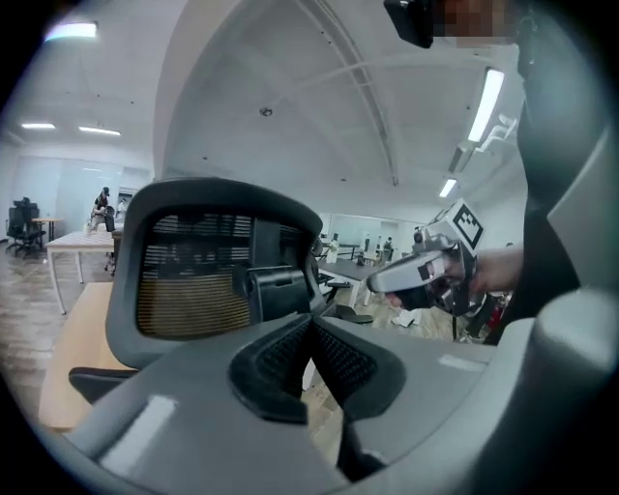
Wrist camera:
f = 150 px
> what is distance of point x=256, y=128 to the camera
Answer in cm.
280.1 centimeters
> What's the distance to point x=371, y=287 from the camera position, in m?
0.184 meters
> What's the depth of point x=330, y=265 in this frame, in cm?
220.9 centimeters
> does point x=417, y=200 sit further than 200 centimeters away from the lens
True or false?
True
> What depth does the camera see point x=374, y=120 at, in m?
2.069 meters
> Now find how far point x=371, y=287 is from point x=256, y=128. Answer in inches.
161.2 inches
